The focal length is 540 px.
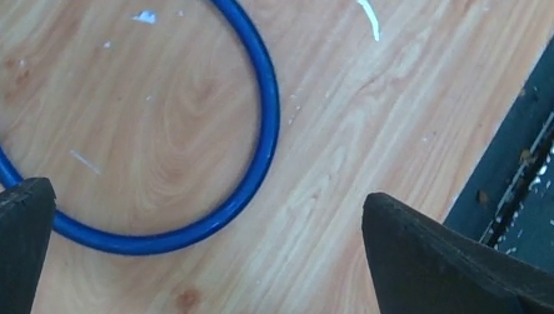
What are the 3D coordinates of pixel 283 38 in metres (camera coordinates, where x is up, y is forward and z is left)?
(0.073, 0.331, -0.003)

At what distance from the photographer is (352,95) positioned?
34.2 centimetres

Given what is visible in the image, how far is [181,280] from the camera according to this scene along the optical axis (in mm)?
329

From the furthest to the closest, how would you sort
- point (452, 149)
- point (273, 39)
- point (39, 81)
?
point (452, 149), point (273, 39), point (39, 81)

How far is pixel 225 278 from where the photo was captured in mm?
334

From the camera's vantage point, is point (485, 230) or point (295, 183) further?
point (485, 230)

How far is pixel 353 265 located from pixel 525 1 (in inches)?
7.93

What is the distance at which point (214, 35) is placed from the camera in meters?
0.323

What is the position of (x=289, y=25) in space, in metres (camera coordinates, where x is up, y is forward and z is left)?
(0.081, 0.331, -0.007)

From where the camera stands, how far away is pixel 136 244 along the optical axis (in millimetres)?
312

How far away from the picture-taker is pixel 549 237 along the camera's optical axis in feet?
1.232

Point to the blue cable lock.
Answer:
(274, 94)

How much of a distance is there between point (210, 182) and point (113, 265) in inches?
3.05

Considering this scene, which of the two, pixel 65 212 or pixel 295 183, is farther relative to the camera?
pixel 295 183

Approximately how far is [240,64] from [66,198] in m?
0.132

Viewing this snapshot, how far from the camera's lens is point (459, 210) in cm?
36.8

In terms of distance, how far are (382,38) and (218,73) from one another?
0.105m

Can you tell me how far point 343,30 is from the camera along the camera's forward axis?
33.9 cm
